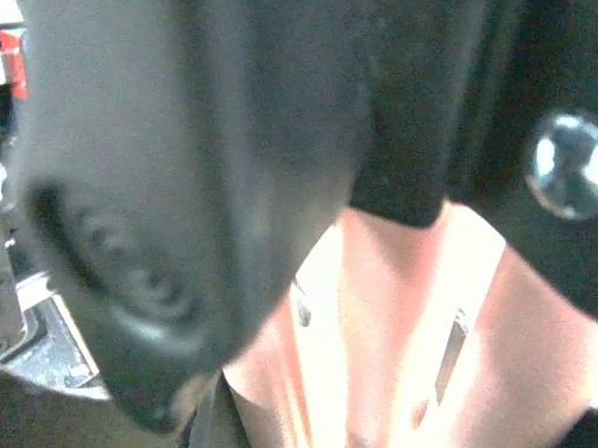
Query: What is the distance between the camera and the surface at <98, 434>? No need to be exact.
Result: 3 cm.
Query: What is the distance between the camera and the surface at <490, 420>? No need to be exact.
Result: 3 cm.
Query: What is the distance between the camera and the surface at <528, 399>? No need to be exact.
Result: 3 cm.
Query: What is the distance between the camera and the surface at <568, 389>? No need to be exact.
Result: 3 cm.
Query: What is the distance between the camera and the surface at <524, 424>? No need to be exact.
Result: 3 cm.
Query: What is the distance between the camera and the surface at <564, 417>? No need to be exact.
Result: 3 cm.
